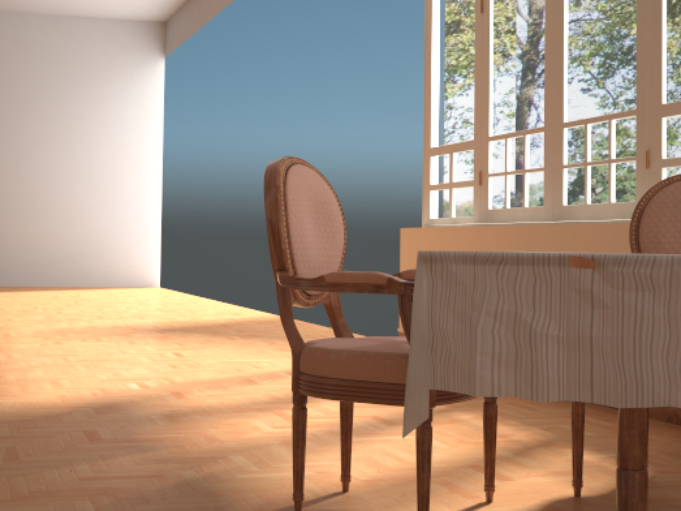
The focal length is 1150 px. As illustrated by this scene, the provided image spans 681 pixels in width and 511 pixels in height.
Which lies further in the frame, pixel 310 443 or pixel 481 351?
pixel 310 443

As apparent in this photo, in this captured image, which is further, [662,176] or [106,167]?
[106,167]

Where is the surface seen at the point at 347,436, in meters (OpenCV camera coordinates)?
(0.02, 0.50, 3.26)

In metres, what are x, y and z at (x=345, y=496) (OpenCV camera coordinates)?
(0.01, 0.66, 3.22)

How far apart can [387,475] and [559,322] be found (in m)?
1.24

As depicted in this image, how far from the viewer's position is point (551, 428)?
4.51 meters

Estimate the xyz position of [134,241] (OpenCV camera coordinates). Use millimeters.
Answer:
(-3067, -203, 17101)

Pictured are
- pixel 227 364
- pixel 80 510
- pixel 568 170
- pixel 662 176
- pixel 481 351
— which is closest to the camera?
pixel 481 351

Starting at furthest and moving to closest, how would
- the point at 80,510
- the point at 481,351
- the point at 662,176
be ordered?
the point at 662,176
the point at 80,510
the point at 481,351

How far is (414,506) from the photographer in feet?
10.2

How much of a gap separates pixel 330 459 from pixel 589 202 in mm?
2396

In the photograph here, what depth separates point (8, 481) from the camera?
3284 millimetres

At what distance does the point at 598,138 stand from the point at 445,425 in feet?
5.82

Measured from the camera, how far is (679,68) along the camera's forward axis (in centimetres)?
492

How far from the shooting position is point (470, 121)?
6850mm

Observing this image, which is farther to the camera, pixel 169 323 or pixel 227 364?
pixel 169 323

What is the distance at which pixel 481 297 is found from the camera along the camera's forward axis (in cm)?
251

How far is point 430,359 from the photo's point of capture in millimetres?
2575

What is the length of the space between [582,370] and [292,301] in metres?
0.89

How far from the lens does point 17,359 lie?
260 inches

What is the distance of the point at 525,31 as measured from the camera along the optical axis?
6.21 meters

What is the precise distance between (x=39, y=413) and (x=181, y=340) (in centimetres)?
348

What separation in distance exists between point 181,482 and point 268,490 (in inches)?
10.4
